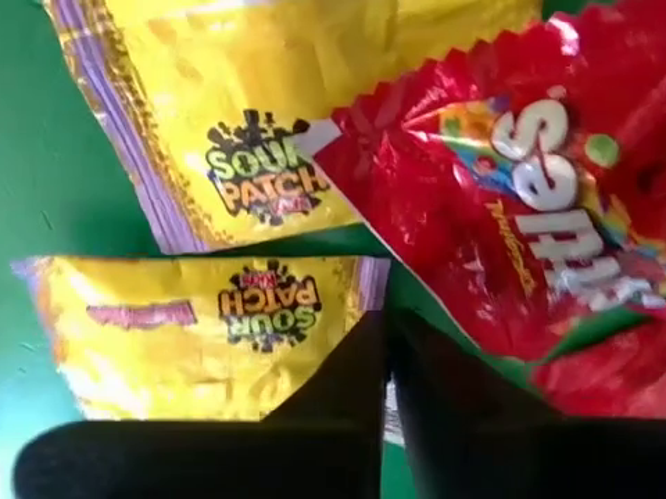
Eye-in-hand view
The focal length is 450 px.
Q1. Length of the straight line joining the yellow packet at (x=211, y=326) and the red packet at (x=557, y=208) (mm)? No need to be exact.
A1. 79 mm

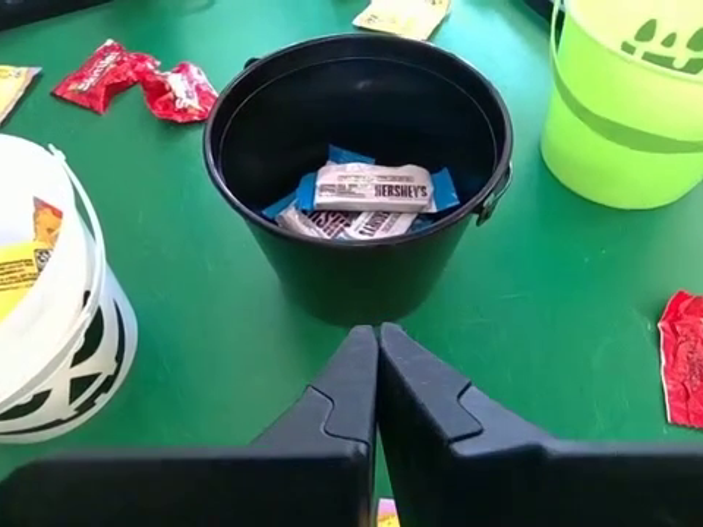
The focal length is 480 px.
Q2. Length of the straight line joining the black bucket at (x=355, y=176) and pixel (x=88, y=233) (mm)? No need to be exact.
A2. 148 mm

